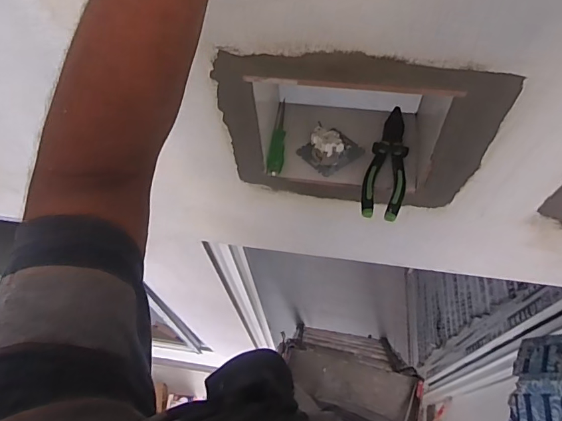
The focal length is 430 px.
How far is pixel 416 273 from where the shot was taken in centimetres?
271.0

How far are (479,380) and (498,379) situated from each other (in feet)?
0.38

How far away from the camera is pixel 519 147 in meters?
0.47

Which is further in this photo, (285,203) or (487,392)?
(487,392)

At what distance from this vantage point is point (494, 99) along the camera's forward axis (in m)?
0.41

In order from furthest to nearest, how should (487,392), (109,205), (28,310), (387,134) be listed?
(487,392) > (387,134) > (109,205) > (28,310)

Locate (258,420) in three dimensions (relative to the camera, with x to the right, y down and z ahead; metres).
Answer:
(-0.015, 0.142, 0.293)

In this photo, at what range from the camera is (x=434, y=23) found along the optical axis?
356 mm

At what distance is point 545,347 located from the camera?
941 millimetres

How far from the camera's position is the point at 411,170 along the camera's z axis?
0.60m

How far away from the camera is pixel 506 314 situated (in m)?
1.35

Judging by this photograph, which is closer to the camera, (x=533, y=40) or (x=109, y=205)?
(x=109, y=205)

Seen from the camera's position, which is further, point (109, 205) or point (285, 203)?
point (285, 203)

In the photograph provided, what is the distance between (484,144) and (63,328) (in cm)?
43.7

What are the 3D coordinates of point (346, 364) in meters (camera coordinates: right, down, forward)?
(0.139, 0.328, 0.922)

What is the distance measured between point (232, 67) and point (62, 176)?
8.48 inches

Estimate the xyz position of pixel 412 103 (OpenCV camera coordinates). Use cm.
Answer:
(18.8, -15.4, 62.0)

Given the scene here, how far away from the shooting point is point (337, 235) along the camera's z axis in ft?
2.89

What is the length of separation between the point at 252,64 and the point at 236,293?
77.0 centimetres

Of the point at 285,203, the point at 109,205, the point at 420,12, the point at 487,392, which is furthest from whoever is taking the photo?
the point at 487,392

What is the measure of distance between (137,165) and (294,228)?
0.64 meters

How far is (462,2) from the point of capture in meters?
0.34

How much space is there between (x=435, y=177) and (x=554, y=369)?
2.084ft
